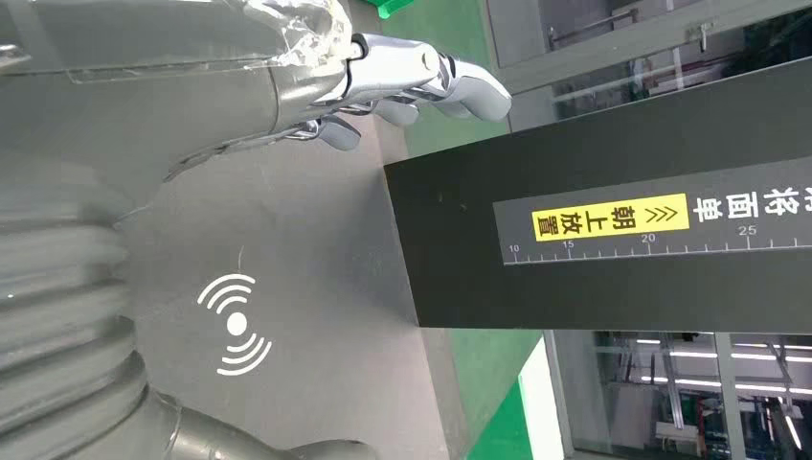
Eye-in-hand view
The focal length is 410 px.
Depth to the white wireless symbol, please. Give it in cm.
23 cm
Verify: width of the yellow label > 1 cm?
yes
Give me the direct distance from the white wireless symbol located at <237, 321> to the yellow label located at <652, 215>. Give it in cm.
25 cm
